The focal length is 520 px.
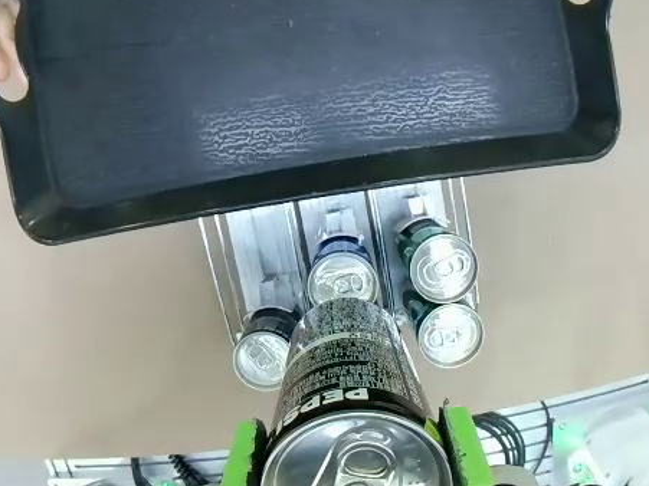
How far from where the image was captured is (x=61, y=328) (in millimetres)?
542

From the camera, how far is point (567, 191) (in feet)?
1.649

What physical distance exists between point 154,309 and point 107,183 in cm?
23.8

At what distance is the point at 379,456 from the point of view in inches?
4.89

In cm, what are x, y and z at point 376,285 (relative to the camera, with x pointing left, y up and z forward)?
(-3.8, -3.1, 37.8)

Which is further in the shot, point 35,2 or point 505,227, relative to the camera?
point 505,227

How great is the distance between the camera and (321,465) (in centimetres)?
12.4

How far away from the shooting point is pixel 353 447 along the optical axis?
124 mm

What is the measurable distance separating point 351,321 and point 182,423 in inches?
17.12

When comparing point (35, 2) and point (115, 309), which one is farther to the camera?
point (115, 309)

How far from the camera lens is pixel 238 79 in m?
0.309

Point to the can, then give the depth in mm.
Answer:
(344, 368), 150 mm

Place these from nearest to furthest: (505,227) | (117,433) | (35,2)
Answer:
1. (35,2)
2. (505,227)
3. (117,433)

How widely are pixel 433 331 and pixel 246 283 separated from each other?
0.213m

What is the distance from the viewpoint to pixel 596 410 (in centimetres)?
69.4

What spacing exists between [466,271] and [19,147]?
328mm

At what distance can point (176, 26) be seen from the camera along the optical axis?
0.989ft

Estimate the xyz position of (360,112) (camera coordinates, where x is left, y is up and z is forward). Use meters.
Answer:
(-0.022, 0.080, 0.312)
